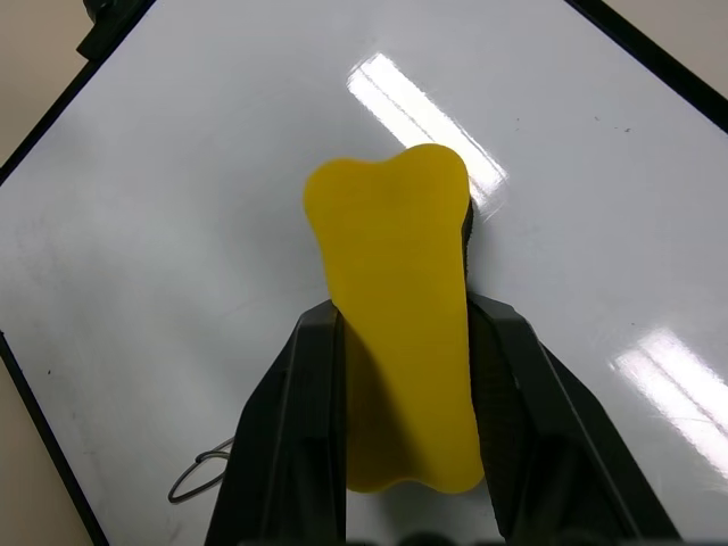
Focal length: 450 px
Query: How far does the point at [601, 230] lie from the point of view of this shot?
Result: ~9.9 centimeters
Query: closer to camera: the point at [647, 407] or the point at [198, 484]?
Result: the point at [647, 407]
Query: Relative to the camera, is the point at [621, 29] farther off than the point at [289, 115]? Answer yes or no.
Result: no
Query: Please compute the straight-line distance between the point at [600, 314] and the point at [198, 484].
Result: ~11.1 centimeters
Query: distance camera the point at [600, 314]
Result: ~9.8 centimeters
Query: Let me know the depth of the point at [711, 315].
Result: ~9.1 centimeters
Query: how far away is the point at [621, 29] from the point at [601, 230]
Result: ~4.7 centimeters
